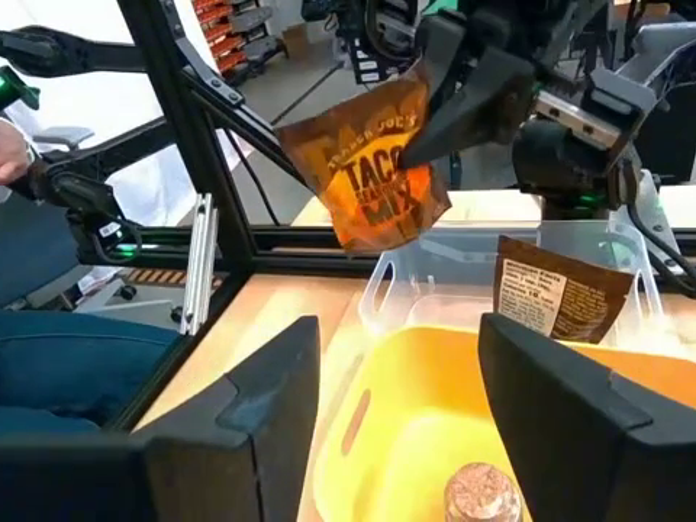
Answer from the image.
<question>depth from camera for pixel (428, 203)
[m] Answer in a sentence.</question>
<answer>Pixel (428, 203) lies at roughly 0.280 metres from the camera.</answer>
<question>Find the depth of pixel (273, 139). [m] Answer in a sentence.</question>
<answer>Pixel (273, 139) sits 0.447 metres from the camera.</answer>
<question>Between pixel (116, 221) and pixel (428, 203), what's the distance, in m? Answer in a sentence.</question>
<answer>The distance from pixel (116, 221) to pixel (428, 203) is 0.505 metres.</answer>
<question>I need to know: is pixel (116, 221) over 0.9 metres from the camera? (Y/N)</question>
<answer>N</answer>
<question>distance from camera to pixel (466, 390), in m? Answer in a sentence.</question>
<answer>From the look of it, pixel (466, 390) is 0.329 metres from the camera.</answer>
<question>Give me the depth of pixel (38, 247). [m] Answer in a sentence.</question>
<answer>Pixel (38, 247) appears at a camera distance of 1.401 metres.</answer>
